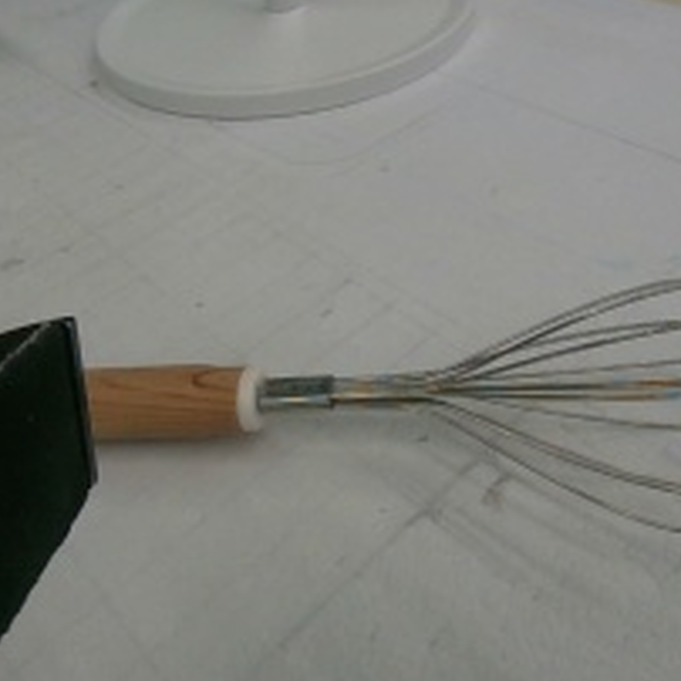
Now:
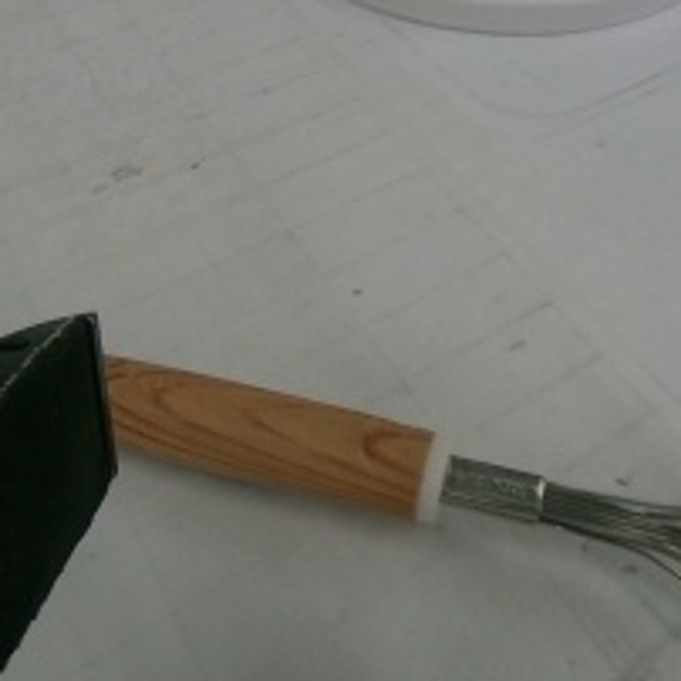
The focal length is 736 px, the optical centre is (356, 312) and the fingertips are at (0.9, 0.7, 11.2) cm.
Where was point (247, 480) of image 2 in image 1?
[112, 434]
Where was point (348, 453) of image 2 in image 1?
[180, 387]
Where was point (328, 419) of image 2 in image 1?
[165, 371]
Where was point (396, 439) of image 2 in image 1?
[217, 373]
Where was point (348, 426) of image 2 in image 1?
[180, 372]
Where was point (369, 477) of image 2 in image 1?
[197, 400]
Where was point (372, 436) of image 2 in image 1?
[199, 374]
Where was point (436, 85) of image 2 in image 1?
[254, 157]
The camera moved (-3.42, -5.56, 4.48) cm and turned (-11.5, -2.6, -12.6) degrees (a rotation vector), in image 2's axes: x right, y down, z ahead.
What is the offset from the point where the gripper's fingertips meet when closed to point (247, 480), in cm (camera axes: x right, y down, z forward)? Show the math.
In image 1: (112, 434)
Lens distortion: small
Corrected for the turn = (112, 434) rotated by (11.5, 2.6, 12.6) degrees = (145, 234)
Disparity in y = 234 - 480 = -246 px
Pixels from centre = 234 - 312 = -78 px
Depth = (focal length * move down - pixels from centre * move ahead) / disparity = (736 * (-5.56) - (-78) * 4.48) / (-246) = (-4092.16 - (-349.44)) / (-246) = -3742.72 / (-246) = 15.2 cm
Right of the camera = (x - centre x) * depth / focal length = (247 - 356) * 15.2 / 736 = -2.3 cm
Down from the camera = (y - centre y) * depth / focal length = (480 - 312) * 15.2 / 736 = 3.5 cm
From the fingertips = (right, down, depth) - fingertips = (-2.3, 3.5, 15.2) - (0.9, 0.7, 11.2) = (-3.2, 2.8, 4.0) cm
Between the fingers? no
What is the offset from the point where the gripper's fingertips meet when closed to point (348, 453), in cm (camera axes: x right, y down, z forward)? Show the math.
In image 1: (180, 387)
Lens distortion: small
Corrected for the turn = (180, 387) rotated by (11.5, 2.6, 12.6) degrees = (218, 203)
Disparity in y = 203 - 453 = -250 px
Pixels from centre = 203 - 312 = -109 px
Depth = (focal length * move down - pixels from centre * move ahead) / disparity = (736 * (-5.56) - (-109) * 4.48) / (-250) = (-4092.16 - (-488.32)) / (-250) = -3603.84 / (-250) = 14.4 cm
Right of the camera = (x - centre x) * depth / focal length = (348 - 356) * 14.4 / 736 = -0.2 cm
Down from the camera = (y - centre y) * depth / focal length = (453 - 312) * 14.4 / 736 = 2.8 cm
From the fingertips = (right, down, depth) - fingertips = (-0.2, 2.8, 14.4) - (0.9, 0.7, 11.2) = (-1.1, 2.1, 3.2) cm
Between the fingers? no
